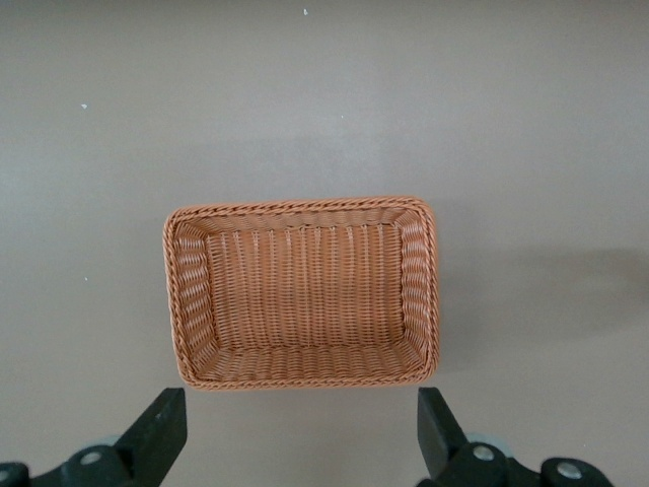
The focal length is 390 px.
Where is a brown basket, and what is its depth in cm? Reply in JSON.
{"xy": [311, 293], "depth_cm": 55.6}
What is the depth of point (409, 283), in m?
0.536
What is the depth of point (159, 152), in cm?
54.4
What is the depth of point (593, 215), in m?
0.539
